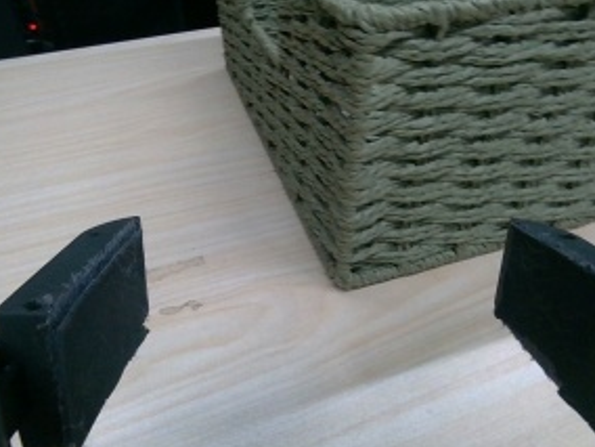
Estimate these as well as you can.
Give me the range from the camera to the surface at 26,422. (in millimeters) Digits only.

71

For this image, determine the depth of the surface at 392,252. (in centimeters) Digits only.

20.9

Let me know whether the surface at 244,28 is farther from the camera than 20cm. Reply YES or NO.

YES

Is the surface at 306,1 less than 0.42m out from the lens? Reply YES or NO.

YES

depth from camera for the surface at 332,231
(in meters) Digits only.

0.208

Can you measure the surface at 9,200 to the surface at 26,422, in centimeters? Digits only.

24.5

